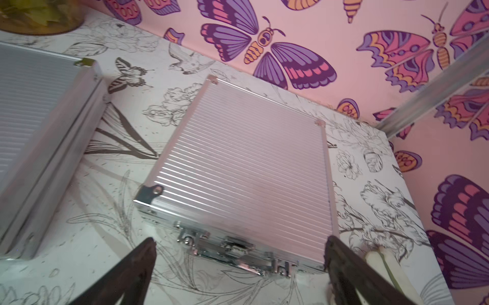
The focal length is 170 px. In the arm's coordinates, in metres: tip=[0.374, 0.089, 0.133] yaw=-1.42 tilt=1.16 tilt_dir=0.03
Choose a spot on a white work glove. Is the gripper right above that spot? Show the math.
White work glove: pixel (383, 267)
Going straight down, the gripper lands at: (210, 272)
Error right in the picture: about 0.230 m
Error up in the picture: about 0.012 m
Picture right, in the arm's axes = (cos(yaw), sin(yaw)) = (cos(-1.42), sin(-1.42)) = (0.150, -0.989)
Picture up, in the arm's axes = (-sin(yaw), cos(yaw)) = (0.989, 0.150)
Move = error right * picture right + error up * picture up = 0.230 * (0.150, -0.989) + 0.012 * (0.989, 0.150) = (0.046, -0.226) m
New position = tip + move = (0.374, 0.089) + (0.046, -0.226) = (0.420, -0.137) m
Length of the move = sqrt(0.046^2 + (-0.226)^2) = 0.231 m
Lined up (within 0.02 m)? 0.231 >= 0.02, so no
